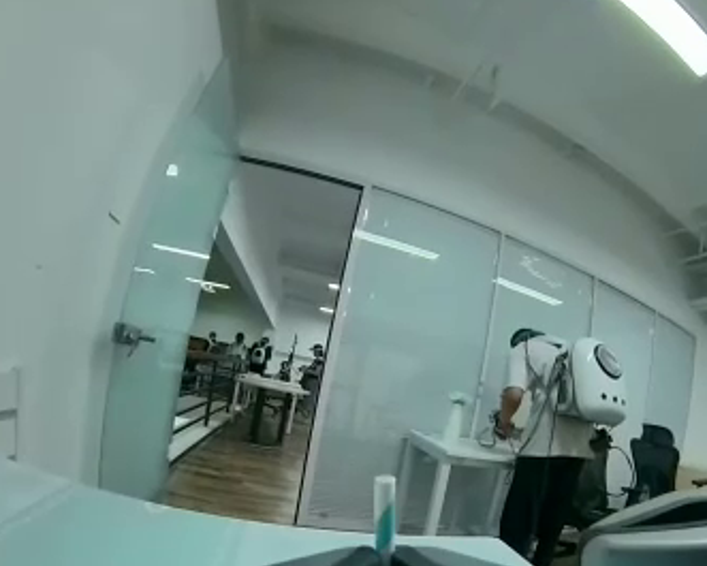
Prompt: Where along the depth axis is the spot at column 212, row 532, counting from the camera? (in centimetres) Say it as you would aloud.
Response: Thirty-two centimetres.

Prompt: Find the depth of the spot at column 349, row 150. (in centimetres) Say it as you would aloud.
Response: Two hundred thirty-seven centimetres.

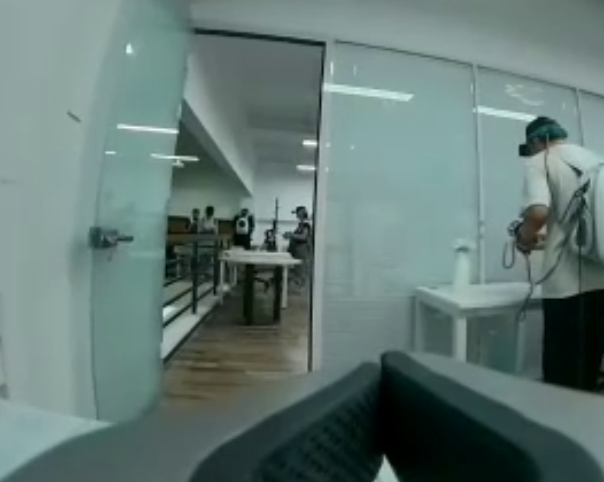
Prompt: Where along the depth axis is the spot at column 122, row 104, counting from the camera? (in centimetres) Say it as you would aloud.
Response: One hundred twenty-seven centimetres.

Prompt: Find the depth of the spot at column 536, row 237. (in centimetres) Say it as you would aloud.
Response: One hundred thirty-six centimetres.

